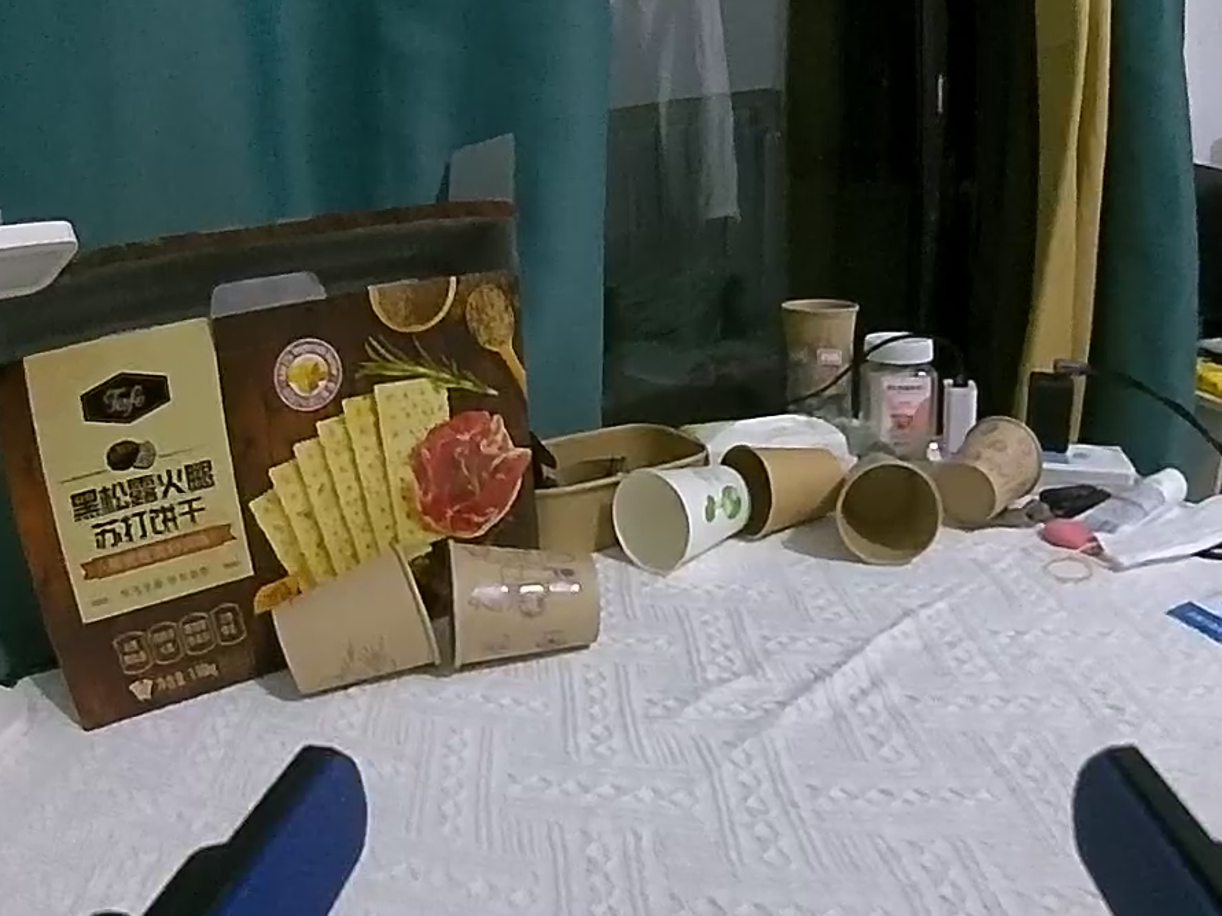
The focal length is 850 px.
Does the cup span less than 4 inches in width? yep
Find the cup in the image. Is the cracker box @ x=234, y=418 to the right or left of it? left
